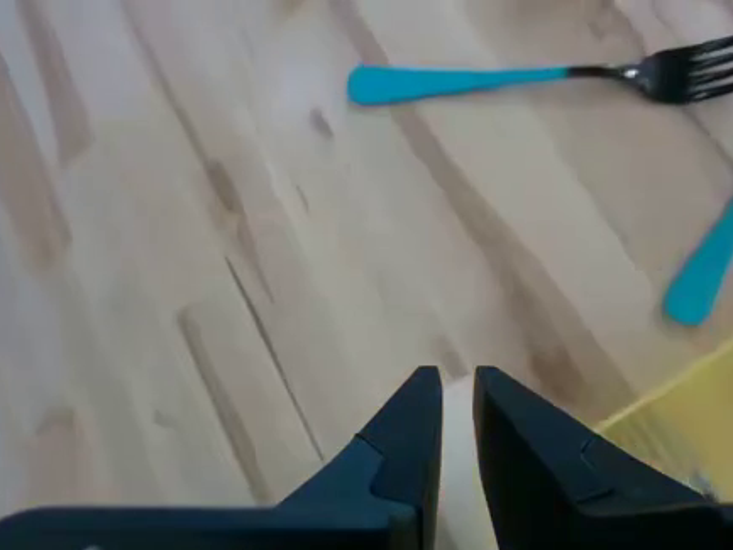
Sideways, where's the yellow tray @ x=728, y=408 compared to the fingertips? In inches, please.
right by 4.6
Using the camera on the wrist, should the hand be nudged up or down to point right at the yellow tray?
down
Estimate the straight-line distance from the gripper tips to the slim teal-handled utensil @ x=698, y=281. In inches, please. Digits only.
6.5
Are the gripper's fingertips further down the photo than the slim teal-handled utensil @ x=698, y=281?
yes
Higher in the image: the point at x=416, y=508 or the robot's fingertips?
the robot's fingertips
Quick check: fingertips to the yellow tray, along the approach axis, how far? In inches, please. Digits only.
3.9
